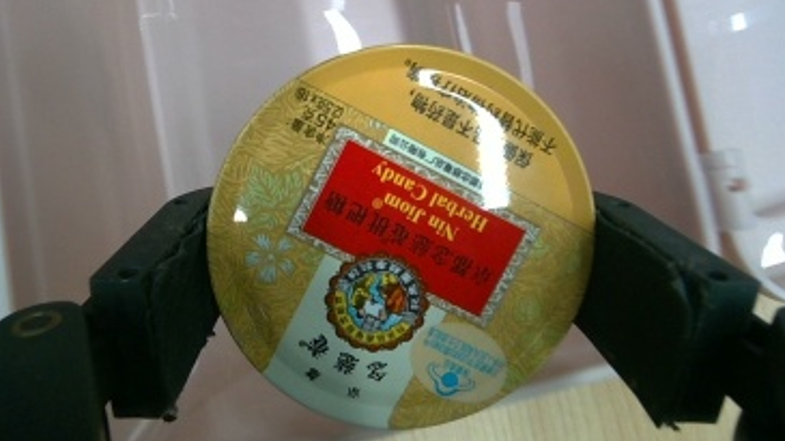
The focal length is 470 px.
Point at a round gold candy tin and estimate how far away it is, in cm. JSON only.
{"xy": [401, 222], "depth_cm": 8.0}
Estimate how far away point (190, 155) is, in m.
0.218
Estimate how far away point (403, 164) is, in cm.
8.0
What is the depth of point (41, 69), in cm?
12.1
